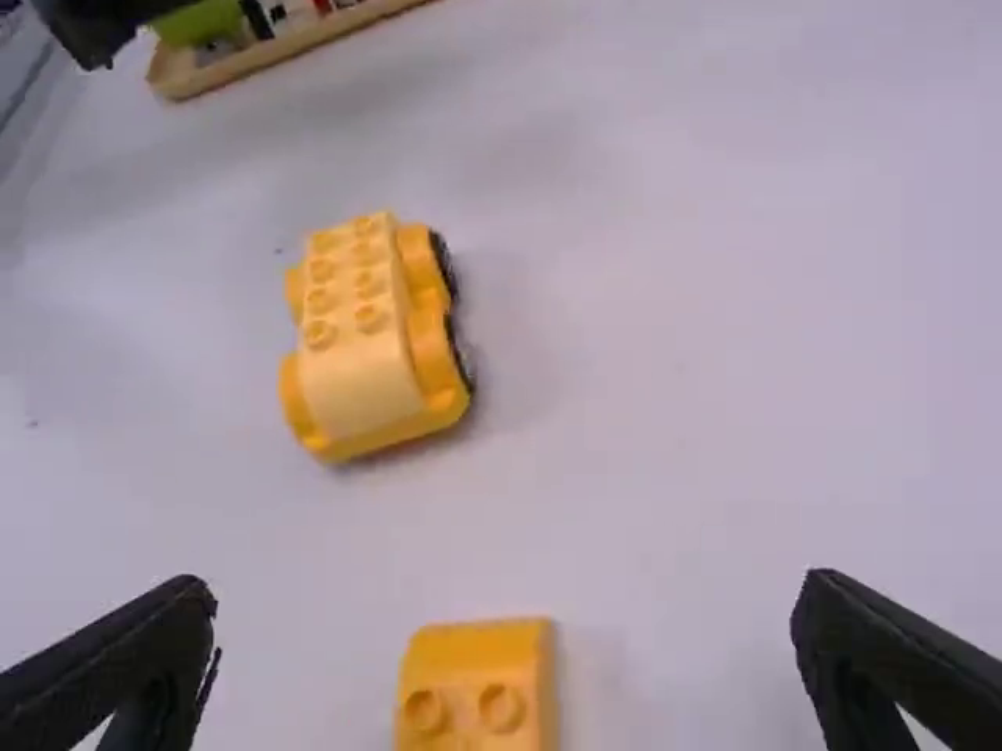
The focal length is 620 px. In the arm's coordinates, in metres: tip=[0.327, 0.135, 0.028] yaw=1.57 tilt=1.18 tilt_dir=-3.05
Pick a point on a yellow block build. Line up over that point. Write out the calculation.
Yellow block build: pixel (378, 376)
Spot straight below the gripper: (568, 711)
Gap right in the picture ≈ -0.045 m
Gap up in the picture ≈ 0.084 m
Picture right, in the arm's axes = (cos(yaw), sin(yaw)) = (cos(1.57), sin(1.57)) = (0.001, 1.000)
Picture up, in the arm's axes = (-sin(yaw), cos(yaw)) = (-1.000, 0.001)
Move = gap right × picture right + gap up × picture up = -0.045 × (0.001, 1.000) + 0.084 × (-1.000, 0.001) = (-0.084, -0.045) m
Goal = tip + move = (0.327, 0.135) + (-0.084, -0.045) = (0.243, 0.090) m
Length of the move = √((-0.084)² + (-0.045)²) = 0.095 m
Lined up already (within 0.02 m)? 0.095 ≥ 0.02, so no
